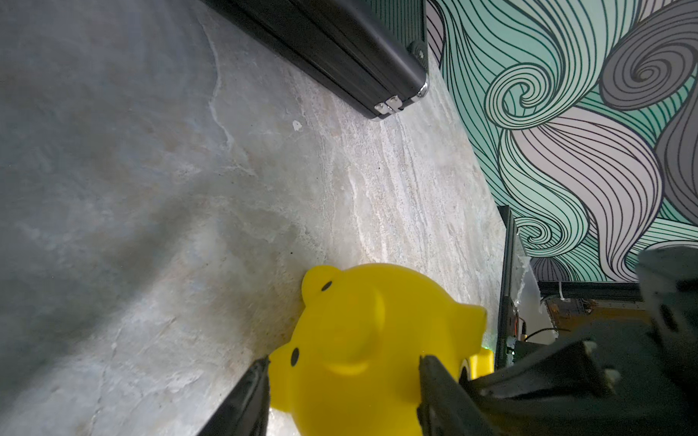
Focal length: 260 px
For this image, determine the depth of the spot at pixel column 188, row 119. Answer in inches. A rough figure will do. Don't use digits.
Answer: six inches
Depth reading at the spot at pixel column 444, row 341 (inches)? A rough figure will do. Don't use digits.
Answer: four inches
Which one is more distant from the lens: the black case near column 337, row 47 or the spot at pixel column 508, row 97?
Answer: the spot at pixel column 508, row 97
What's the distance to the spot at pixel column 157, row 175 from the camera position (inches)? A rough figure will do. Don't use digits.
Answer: five inches
